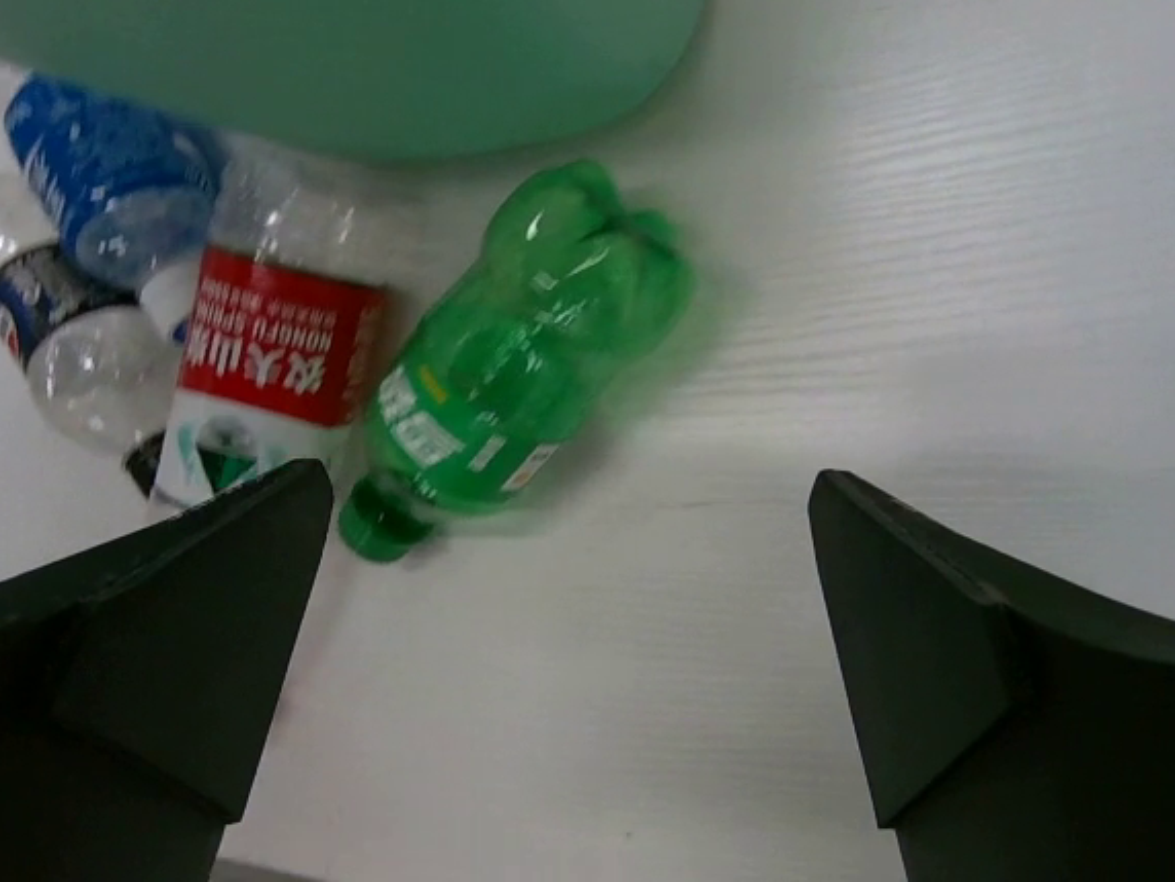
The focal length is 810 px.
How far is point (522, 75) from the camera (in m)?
0.224
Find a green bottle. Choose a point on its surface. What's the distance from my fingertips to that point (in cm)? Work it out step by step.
Where the fingertips would meet: pixel (568, 490), depth ≈ 14.9 cm
Green bottle: pixel (520, 358), depth ≈ 23.0 cm
Forward = object depth − fingertip depth = 23.0 − 14.9 = 8.1 cm
Right of the fingertips ≈ -1.7 cm
Down from the fingertips ≈ -2.9 cm
Total distance = √(forward² + right² + down²) = √(8.1² + (-1.7)² + (-2.9)²) = 8.8 cm
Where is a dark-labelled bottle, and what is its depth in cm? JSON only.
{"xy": [38, 307], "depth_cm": 32.6}
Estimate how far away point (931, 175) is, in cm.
23.9
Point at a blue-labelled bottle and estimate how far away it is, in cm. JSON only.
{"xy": [101, 153], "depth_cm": 31.5}
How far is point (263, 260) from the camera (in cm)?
27.2
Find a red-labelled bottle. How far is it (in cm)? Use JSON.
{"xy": [274, 358], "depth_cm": 27.3}
